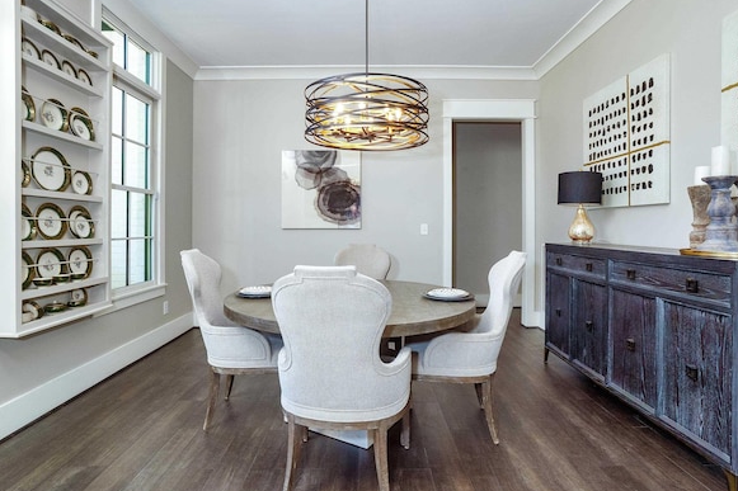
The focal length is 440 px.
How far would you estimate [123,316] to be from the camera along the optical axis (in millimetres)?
3369

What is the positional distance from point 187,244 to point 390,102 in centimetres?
297

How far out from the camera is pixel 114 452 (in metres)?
2.11

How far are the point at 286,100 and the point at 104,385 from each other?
9.96 feet

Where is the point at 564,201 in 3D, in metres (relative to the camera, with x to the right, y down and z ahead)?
(1.42, -0.32, 3.21)

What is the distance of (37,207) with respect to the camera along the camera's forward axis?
248 cm

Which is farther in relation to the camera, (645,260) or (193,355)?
(193,355)

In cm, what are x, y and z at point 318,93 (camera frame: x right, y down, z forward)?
(-51, -153, 448)

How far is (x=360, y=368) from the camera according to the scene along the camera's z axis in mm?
1600

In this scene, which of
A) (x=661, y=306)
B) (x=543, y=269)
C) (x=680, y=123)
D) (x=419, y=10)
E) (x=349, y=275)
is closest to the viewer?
(x=349, y=275)

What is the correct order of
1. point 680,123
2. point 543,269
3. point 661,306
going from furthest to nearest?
point 543,269, point 680,123, point 661,306

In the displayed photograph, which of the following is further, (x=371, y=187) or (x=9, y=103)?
(x=371, y=187)

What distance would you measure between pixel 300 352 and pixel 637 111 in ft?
9.09

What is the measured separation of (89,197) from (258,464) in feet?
6.31

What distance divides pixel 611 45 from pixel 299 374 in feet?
10.9

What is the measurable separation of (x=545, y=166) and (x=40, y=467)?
4.48 metres

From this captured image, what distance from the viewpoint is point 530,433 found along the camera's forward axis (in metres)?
2.31

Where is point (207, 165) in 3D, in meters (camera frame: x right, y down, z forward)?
(-1.66, -0.83, 4.62)

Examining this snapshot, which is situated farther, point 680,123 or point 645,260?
point 680,123

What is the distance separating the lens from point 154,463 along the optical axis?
79.0 inches

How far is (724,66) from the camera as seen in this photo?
2.23 m

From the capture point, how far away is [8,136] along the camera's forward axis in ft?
7.18

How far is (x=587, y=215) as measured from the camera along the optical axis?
351cm
